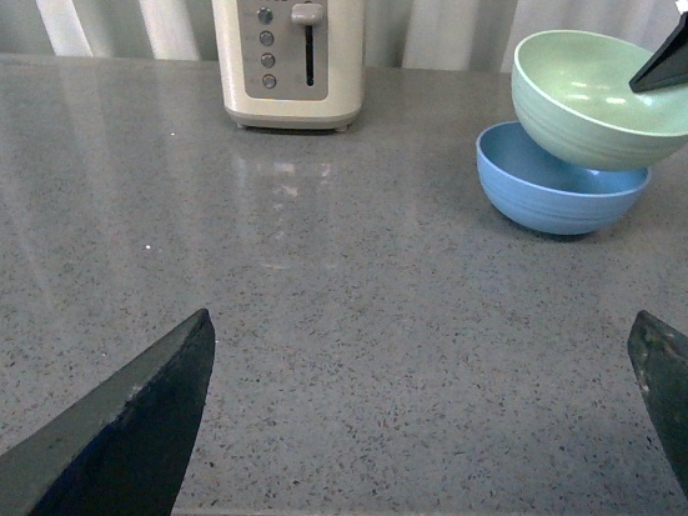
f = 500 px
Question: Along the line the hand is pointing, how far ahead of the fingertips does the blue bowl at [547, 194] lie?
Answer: about 23.1 centimetres

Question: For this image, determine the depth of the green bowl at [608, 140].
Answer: about 32.1 centimetres

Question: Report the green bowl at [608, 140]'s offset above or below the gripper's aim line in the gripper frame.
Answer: down: 4.5 centimetres

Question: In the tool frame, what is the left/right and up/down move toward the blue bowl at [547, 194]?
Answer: right: 11.4 centimetres, then down: 8.5 centimetres

